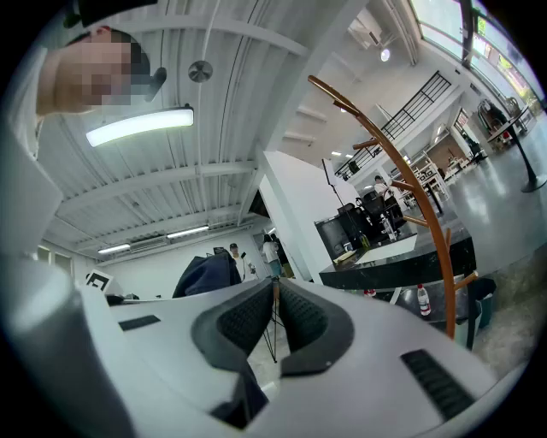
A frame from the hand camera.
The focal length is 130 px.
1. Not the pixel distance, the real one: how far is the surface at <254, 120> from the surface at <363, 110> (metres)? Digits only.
6.07
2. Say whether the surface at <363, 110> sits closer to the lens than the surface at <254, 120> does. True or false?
False.
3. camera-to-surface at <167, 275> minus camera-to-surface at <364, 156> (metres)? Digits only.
-2.03
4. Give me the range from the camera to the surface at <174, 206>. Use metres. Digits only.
2.66
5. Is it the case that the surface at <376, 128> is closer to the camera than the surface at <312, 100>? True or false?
True.
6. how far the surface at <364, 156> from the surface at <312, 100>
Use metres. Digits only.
3.59
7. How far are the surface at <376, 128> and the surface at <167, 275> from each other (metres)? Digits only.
5.19
